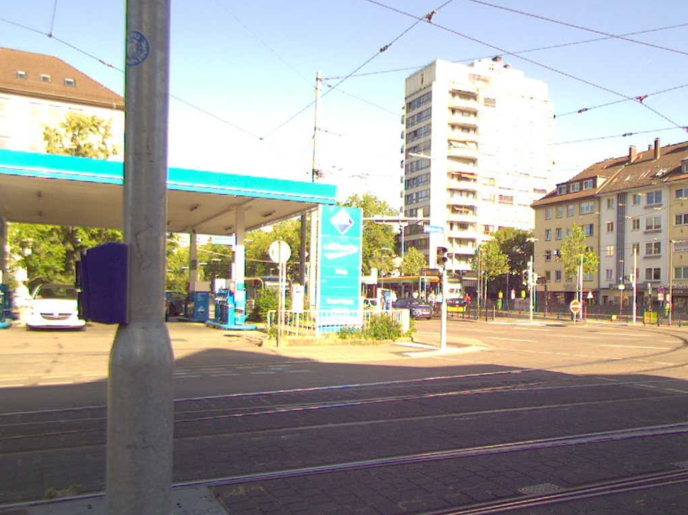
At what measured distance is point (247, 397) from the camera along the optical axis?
28.2 feet

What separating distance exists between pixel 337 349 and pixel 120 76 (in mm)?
15212

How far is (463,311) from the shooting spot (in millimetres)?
45577

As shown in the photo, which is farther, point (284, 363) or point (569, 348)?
point (569, 348)

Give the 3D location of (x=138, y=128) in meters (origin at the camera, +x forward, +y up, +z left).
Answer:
(1.66, 0.29, 0.48)

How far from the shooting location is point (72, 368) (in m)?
13.5

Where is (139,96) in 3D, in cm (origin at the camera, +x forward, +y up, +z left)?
(170, 37, 49)

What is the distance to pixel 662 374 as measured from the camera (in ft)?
36.3

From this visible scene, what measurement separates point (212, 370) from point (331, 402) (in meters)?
4.66

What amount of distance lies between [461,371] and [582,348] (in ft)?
22.7

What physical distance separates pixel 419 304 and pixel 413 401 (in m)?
38.4

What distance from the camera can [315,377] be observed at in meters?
10.7

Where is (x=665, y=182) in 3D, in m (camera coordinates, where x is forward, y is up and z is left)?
(69.25, 8.03, -35.19)

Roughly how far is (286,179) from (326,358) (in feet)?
33.9

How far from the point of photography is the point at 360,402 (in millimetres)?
8115

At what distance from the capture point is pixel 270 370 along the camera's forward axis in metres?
12.2

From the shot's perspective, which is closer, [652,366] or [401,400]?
[401,400]

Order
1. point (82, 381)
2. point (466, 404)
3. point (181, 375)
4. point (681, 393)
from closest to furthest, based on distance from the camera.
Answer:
point (466, 404), point (681, 393), point (82, 381), point (181, 375)

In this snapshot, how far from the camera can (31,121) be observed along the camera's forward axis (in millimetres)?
59601

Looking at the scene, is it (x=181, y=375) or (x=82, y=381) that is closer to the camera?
(x=82, y=381)

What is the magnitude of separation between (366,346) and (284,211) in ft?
40.9

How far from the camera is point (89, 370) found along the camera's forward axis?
13.1 m

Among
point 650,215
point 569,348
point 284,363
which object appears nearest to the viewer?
point 284,363
